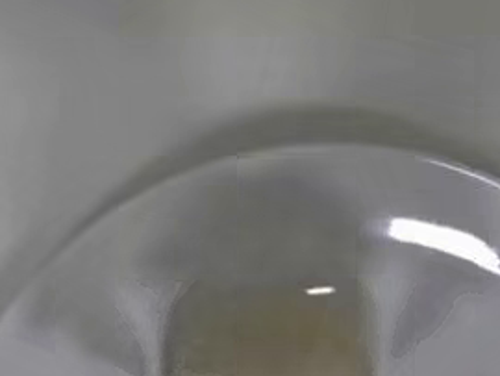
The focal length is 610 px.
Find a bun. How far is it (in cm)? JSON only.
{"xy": [265, 365], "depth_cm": 24.9}
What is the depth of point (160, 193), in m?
0.229
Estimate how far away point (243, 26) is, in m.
0.260
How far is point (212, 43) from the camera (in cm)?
25.9
